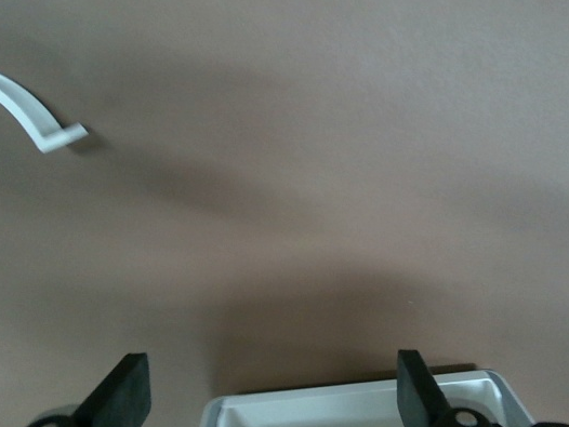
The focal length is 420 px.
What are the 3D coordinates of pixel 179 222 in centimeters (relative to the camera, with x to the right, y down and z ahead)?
(-8.5, 0.7, 34.2)

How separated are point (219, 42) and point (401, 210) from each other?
0.624ft

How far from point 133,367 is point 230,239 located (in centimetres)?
20.9

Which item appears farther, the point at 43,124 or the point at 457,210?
the point at 457,210

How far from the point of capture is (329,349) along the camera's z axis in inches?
15.27

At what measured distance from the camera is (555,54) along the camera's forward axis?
0.971ft

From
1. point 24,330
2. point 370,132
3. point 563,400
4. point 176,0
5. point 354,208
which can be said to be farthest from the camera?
point 563,400

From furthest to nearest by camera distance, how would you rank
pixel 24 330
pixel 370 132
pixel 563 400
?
pixel 563 400, pixel 24 330, pixel 370 132

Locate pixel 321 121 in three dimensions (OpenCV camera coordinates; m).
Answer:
(0.028, -0.069, 0.313)

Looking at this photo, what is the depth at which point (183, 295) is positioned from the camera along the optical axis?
1.202ft

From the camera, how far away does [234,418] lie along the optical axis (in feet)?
1.277

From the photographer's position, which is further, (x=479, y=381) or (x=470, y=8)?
(x=479, y=381)

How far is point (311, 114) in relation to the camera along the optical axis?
12.26 inches

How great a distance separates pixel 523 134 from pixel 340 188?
149 millimetres

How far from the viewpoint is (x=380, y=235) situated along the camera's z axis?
1.139 ft

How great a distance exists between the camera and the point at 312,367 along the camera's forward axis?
0.395 meters

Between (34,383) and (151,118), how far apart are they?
0.277 m

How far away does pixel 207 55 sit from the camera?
0.296 m

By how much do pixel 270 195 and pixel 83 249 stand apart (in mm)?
161

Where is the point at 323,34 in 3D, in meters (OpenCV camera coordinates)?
(0.028, -0.127, 0.291)

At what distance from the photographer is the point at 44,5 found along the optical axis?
0.934 ft

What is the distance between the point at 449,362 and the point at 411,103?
9.80 inches

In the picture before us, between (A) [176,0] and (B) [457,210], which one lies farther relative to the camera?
(B) [457,210]
